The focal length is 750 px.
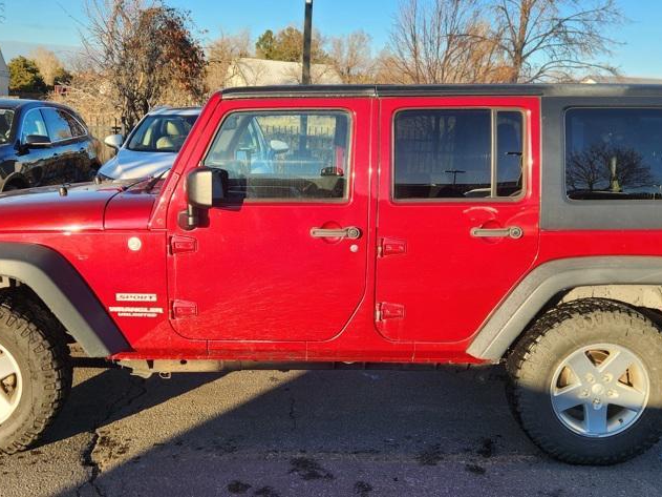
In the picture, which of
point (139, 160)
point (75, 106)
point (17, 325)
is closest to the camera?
point (17, 325)

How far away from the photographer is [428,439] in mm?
4111

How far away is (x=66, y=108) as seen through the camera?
10.8 meters

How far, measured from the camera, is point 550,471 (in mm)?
3752

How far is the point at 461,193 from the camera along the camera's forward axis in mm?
3673

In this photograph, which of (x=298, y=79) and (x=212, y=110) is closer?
(x=212, y=110)

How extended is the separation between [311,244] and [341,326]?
1.44 ft

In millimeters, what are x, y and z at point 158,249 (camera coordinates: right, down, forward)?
(-836, 5, 3638)

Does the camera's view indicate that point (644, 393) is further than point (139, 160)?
No

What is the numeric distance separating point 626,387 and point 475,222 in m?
1.13

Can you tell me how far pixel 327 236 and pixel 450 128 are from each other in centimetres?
80

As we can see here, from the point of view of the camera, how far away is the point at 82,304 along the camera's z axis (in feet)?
11.9

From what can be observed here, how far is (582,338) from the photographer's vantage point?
3654mm

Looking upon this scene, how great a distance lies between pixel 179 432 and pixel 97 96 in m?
17.1

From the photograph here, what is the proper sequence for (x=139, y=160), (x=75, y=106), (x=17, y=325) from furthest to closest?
1. (x=75, y=106)
2. (x=139, y=160)
3. (x=17, y=325)

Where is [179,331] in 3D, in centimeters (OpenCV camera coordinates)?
(-75, 41, 372)

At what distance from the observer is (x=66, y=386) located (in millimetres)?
3721

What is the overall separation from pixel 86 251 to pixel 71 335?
43cm

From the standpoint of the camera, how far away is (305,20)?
45.6 ft

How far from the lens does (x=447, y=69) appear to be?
50.8 feet

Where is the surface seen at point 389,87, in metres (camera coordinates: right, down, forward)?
(0.29, -0.79, 3.72)

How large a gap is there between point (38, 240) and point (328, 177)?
1.46m

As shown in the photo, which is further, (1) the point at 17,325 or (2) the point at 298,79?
(2) the point at 298,79
